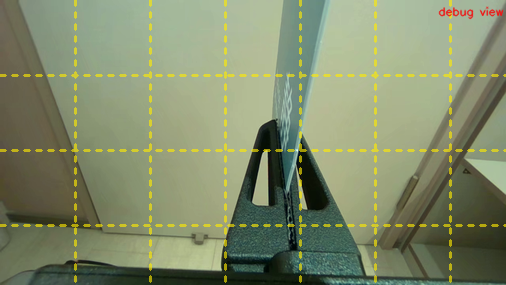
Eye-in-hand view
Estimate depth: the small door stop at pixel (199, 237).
Estimated at 81.0 centimeters.
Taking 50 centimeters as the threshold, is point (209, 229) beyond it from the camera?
Yes
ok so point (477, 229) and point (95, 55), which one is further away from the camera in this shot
Point (477, 229).
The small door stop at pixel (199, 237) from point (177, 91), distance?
~48.0 centimeters
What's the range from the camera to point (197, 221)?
79.1 centimeters, roughly.
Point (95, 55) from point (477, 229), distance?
That's roughly 109.9 centimeters.
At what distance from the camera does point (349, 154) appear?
64.3 centimeters from the camera.
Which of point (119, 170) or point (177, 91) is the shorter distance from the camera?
Point (177, 91) is nearer.
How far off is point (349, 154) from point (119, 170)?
Around 60.8 centimeters, point to point.
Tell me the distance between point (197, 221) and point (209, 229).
It's about 4.9 centimeters.
